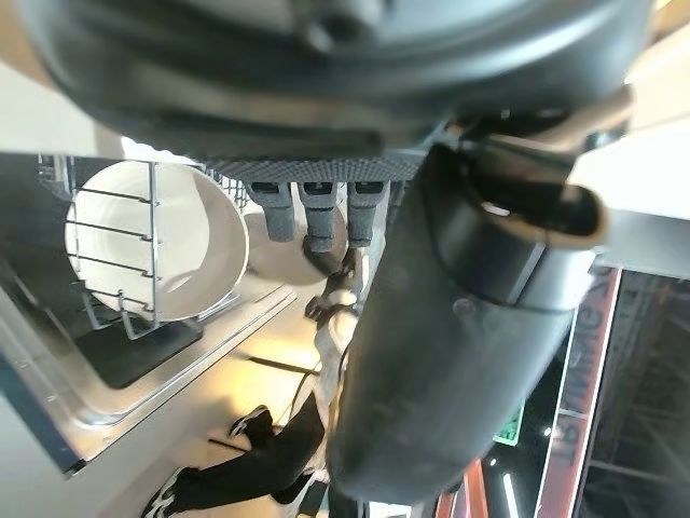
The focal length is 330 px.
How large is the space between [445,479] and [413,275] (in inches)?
2.10

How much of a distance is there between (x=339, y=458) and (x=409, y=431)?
3.3 centimetres

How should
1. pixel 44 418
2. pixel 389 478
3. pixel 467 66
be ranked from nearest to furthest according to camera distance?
pixel 467 66, pixel 389 478, pixel 44 418

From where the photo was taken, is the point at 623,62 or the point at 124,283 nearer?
the point at 623,62

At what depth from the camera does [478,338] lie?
0.056m

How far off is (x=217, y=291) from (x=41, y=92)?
0.380 m

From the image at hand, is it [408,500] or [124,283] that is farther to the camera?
[124,283]

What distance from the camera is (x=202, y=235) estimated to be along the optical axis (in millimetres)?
450

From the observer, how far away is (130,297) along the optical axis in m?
0.419

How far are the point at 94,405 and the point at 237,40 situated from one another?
477mm

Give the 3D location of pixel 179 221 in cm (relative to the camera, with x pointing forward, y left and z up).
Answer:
(43.4, 23.6, 6.7)

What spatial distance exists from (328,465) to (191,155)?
0.300ft

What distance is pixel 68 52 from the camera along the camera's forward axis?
0.146 feet

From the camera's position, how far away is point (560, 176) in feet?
0.160

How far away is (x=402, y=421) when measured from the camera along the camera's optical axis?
69 millimetres

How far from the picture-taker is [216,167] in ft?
0.276

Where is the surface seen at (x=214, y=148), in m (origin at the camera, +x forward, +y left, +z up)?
(0.061, 0.027, 0.023)

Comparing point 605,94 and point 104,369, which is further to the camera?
point 104,369

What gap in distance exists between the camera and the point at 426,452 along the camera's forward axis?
72 mm

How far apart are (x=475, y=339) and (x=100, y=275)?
0.483 metres

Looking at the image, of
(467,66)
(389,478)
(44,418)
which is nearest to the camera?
(467,66)

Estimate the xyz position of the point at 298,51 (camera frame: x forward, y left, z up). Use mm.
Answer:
(42, 8, 28)

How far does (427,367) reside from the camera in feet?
0.202
